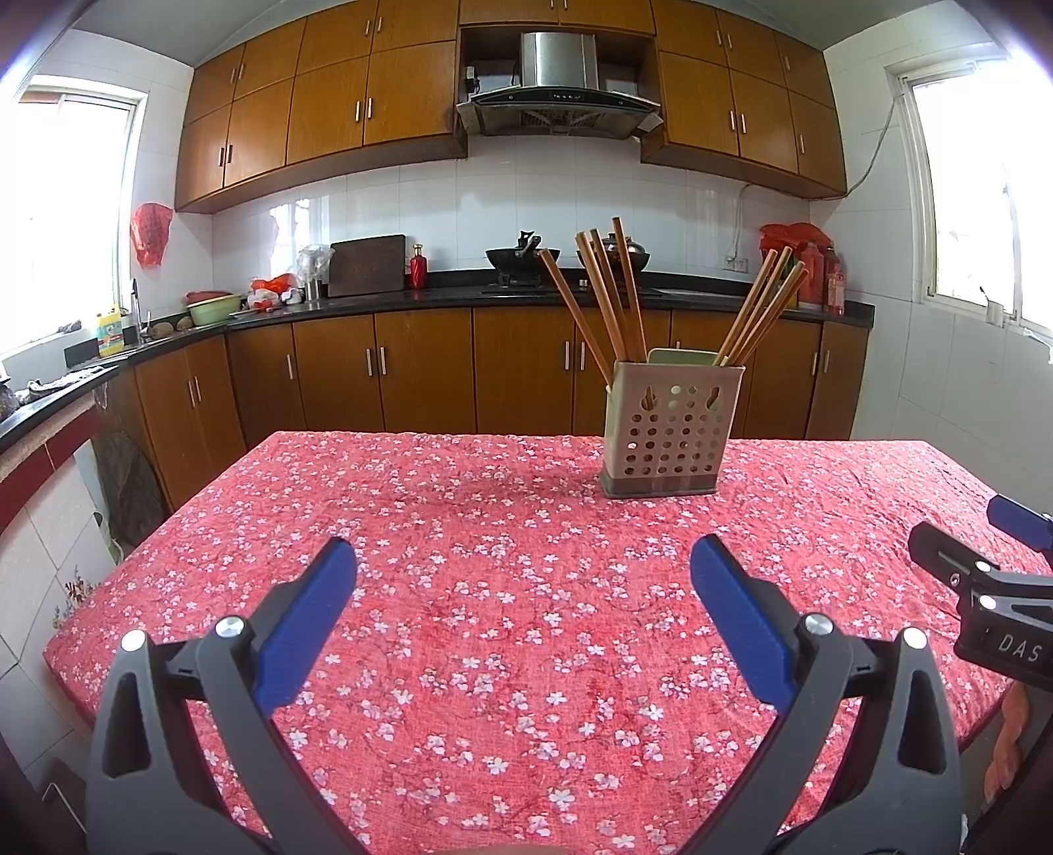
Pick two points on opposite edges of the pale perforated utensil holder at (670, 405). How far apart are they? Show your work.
True size ~ 15.7 cm
Edges: (665, 495), (679, 349)
Size in pixels = sqrt((679 - 665)**2 + (495 - 349)**2) = 147 px
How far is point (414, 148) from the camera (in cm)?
149.2
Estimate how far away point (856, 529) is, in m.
0.32
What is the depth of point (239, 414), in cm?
158.8
